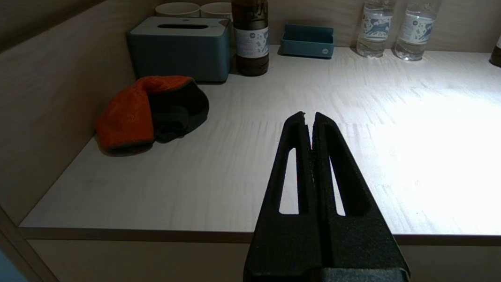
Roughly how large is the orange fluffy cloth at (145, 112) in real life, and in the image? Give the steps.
True span ≈ 15.4 cm
Edge pixels: (96, 132), (202, 91)
Span in pixels = √((202 - 96)² + (132 - 91)²) = 114 px
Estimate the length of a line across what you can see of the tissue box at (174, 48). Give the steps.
True span ≈ 16.5 cm
Edge pixels: (129, 48), (229, 50)
Span in pixels = √((229 - 129)² + (50 - 48)²) = 100 px
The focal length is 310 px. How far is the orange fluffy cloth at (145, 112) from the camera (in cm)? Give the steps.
Distance from the camera = focal length × true span / span in pixels = 310 × 15.4 / 114 = 41.9 cm
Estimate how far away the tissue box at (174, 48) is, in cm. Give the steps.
Distance from the camera = focal length × true span / span in pixels = 310 × 16.5 / 100 = 51.1 cm
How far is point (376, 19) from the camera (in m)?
0.64
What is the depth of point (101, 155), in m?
0.40
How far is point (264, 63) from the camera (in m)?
0.58
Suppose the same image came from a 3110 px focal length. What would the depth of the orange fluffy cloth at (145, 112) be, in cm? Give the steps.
Distance from the camera = focal length × true span / span in pixels = 3110 × 15.4 / 114 = 420.1 cm
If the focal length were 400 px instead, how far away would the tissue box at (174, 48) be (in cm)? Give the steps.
Distance from the camera = focal length × true span / span in pixels = 400 × 16.5 / 100 = 66.0 cm
